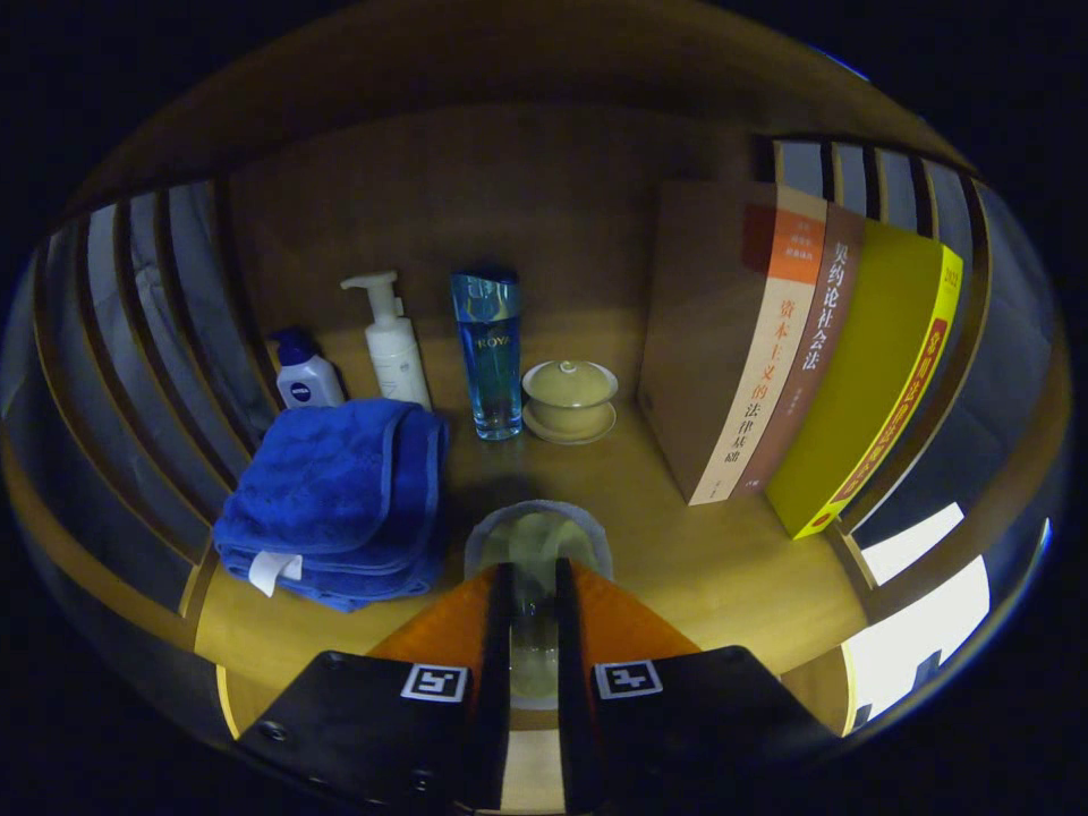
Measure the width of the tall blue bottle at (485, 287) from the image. 4.8 centimeters
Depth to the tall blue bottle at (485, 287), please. 25.8 centimeters
